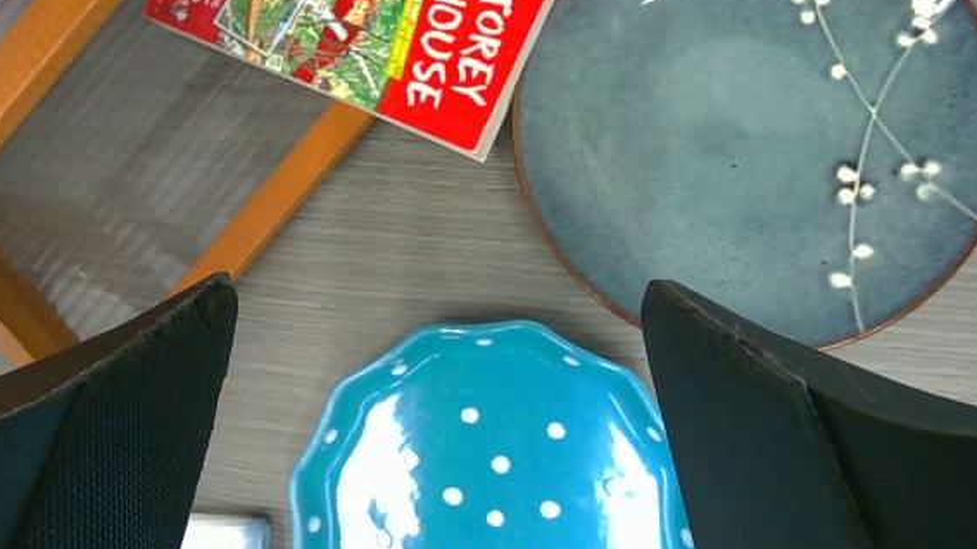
Carrying the blue dotted plate seen at 484,477 to the dark grey-blue speckled plate seen at 760,114 means a horizontal move to the right in the frame.
the on-screen vertical direction for getting the blue dotted plate seen at 484,477 to the dark grey-blue speckled plate seen at 760,114 is up
